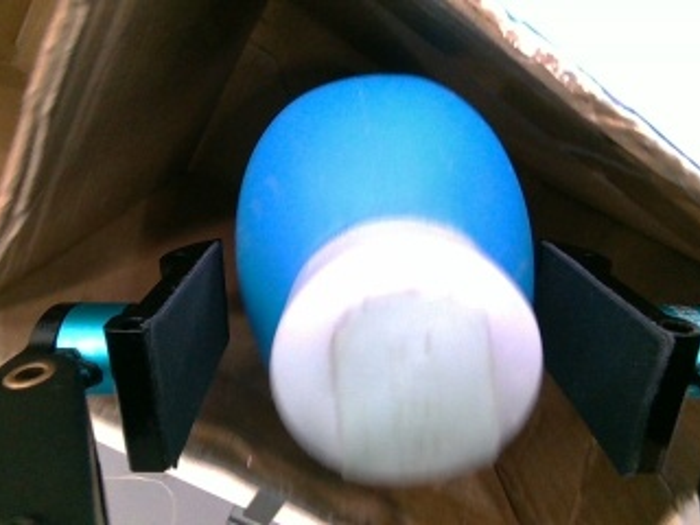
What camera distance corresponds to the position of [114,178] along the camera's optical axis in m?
0.130

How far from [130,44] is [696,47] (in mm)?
248

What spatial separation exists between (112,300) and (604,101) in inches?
4.55

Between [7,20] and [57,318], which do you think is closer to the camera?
[57,318]

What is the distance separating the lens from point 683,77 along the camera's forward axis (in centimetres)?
22.7

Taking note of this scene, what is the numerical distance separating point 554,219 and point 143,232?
0.185 metres

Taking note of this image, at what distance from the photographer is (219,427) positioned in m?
0.092

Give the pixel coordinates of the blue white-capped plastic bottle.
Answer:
[388,318]

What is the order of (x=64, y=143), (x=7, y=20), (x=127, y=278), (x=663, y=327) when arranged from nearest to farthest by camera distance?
1. (x=663, y=327)
2. (x=64, y=143)
3. (x=127, y=278)
4. (x=7, y=20)

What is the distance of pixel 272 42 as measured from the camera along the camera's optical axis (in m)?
0.213

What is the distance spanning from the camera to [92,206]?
12.5cm

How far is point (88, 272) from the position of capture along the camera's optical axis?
0.400ft

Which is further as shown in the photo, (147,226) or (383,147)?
(147,226)

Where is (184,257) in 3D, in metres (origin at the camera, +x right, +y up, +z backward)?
(-0.033, 0.001, -0.093)

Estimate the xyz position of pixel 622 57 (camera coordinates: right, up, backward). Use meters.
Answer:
(0.127, 0.095, -0.223)

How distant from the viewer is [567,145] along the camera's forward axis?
0.107m

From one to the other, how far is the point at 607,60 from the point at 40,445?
25.8 cm

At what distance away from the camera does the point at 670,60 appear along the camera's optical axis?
0.224m
